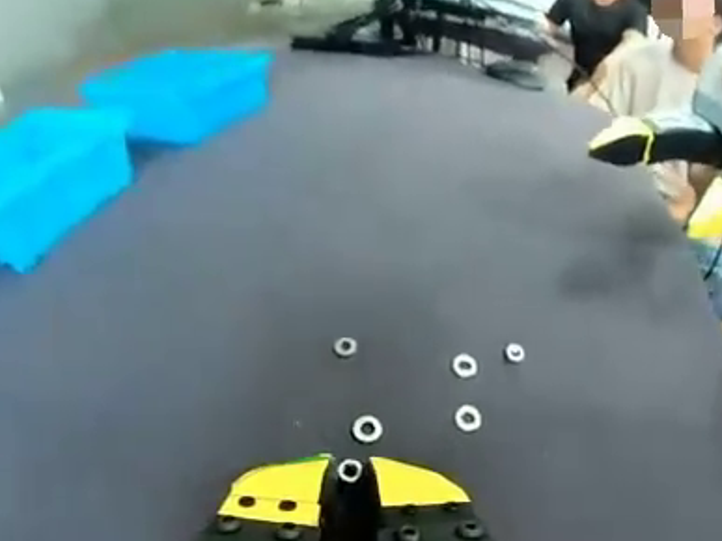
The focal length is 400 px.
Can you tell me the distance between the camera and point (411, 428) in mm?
132

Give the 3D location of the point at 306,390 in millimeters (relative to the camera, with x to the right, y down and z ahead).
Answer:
(-20, 44, 140)

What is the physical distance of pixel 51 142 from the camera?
0.242 metres

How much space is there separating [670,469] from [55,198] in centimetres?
34.8

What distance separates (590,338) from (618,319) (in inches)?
1.15

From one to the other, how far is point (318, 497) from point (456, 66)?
67.1 centimetres

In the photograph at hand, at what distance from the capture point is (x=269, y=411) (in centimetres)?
13.2

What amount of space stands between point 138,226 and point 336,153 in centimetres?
14.9

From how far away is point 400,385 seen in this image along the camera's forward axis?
5.71 inches

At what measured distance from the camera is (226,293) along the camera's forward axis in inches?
6.81

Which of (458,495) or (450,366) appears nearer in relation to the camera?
(458,495)

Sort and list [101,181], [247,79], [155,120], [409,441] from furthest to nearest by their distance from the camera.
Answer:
1. [247,79]
2. [155,120]
3. [101,181]
4. [409,441]

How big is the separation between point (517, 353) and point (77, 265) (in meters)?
0.229

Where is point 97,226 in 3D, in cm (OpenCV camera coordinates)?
(-16.2, -3.0, 20.6)

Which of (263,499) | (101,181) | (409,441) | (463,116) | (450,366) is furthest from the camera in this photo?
(463,116)

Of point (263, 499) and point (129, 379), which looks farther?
point (129, 379)

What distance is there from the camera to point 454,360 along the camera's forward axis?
0.507ft

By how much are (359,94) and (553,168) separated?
0.218 meters

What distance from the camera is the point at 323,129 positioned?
12.58 inches

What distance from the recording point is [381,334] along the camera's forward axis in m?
0.163

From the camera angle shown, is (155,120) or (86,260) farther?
(155,120)

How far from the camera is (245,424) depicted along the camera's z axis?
12.7 cm

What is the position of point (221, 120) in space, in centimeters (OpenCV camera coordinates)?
(-12.0, -13.2, 31.2)
